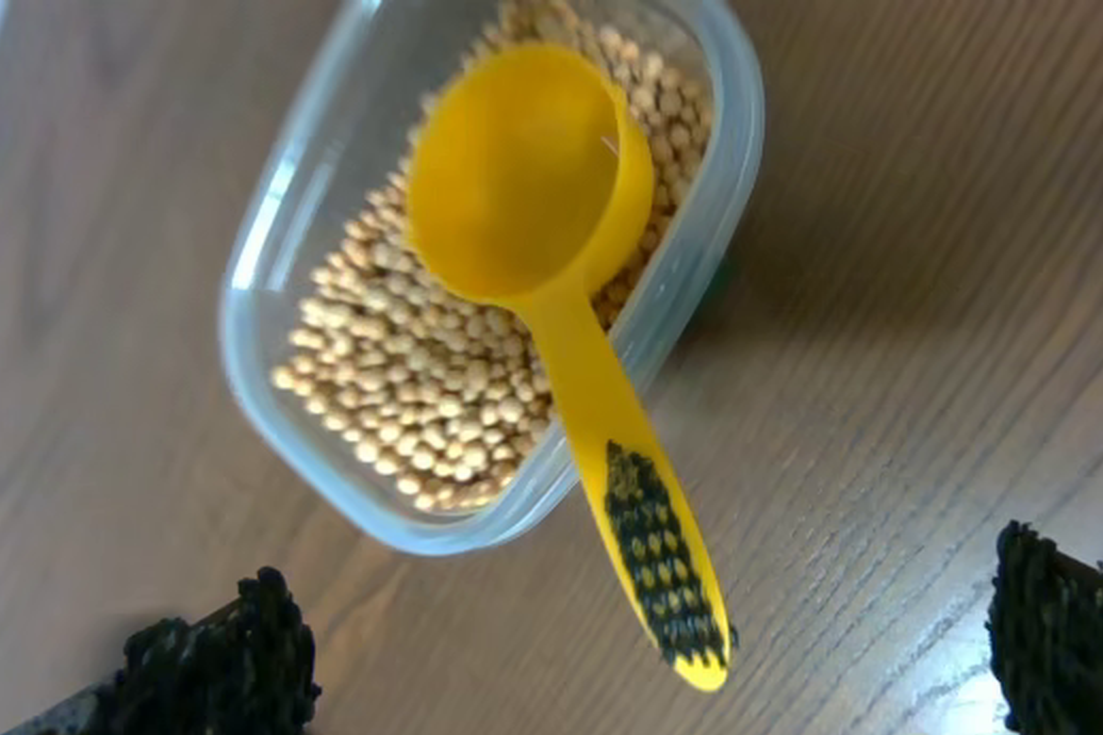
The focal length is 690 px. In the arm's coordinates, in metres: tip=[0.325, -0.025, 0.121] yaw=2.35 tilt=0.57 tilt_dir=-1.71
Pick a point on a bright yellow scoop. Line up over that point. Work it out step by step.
Bright yellow scoop: at (533, 167)
Going straight down, the gripper lands at: (720, 552)
Error right in the image ≈ -0.057 m
Error up in the image ≈ 0.093 m
Image right, in the arm's axes = (cos(yaw), sin(yaw)) = (cos(2.35), sin(2.35)) = (-0.703, 0.711)
Image up, in the arm's axes = (-sin(yaw), cos(yaw)) = (-0.711, -0.703)
Move = error right × image right + error up × image up = -0.057 × (-0.703, 0.711) + 0.093 × (-0.711, -0.703) = (-0.026, -0.106) m
Target = tip + move = (0.325, -0.025) + (-0.026, -0.106) = (0.299, -0.131) m
Length of the move = √((-0.026)² + (-0.106)²) = 0.109 m
Already lined up (within 0.02 m)? 0.109 ≥ 0.02, so no
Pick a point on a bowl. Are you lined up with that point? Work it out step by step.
Bowl: at (394, 43)
Going straight down, the gripper lands at: (720, 552)
Error right in the image ≈ -0.094 m
Error up in the image ≈ 0.128 m
Image right, in the arm's axes = (cos(yaw), sin(yaw)) = (cos(2.35), sin(2.35)) = (-0.703, 0.711)
Image up, in the arm's axes = (-sin(yaw), cos(yaw)) = (-0.711, -0.703)
Move = error right × image right + error up × image up = -0.094 × (-0.703, 0.711) + 0.128 × (-0.711, -0.703) = (-0.025, -0.157) m
Target = tip + move = (0.325, -0.025) + (-0.025, -0.157) = (0.300, -0.182) m
Length of the move = √((-0.025)² + (-0.157)²) = 0.159 m
Lined up (within 0.02 m)? 0.159 ≥ 0.02, so no
